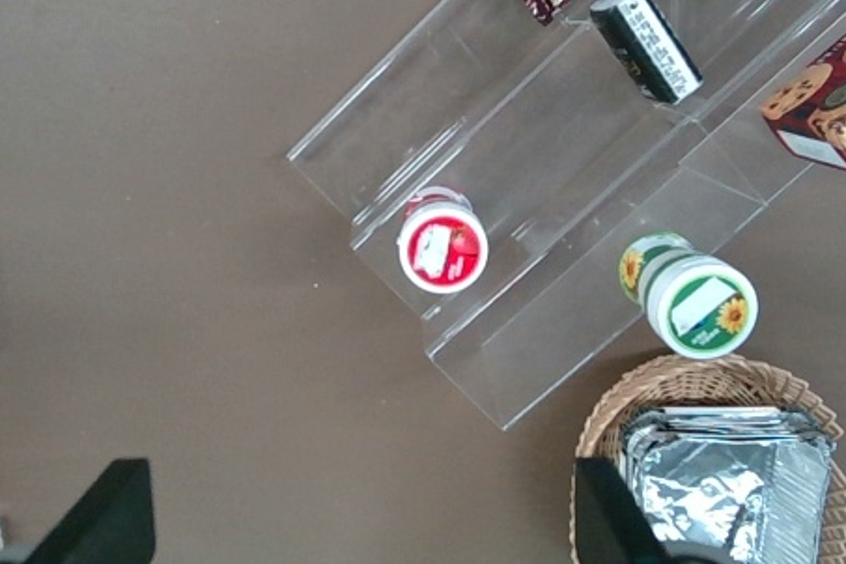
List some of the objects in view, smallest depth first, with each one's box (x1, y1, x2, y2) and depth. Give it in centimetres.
- white green bottle: [620, 233, 758, 359]; 37.3 cm
- white red bottle: [398, 187, 489, 295]; 41.2 cm

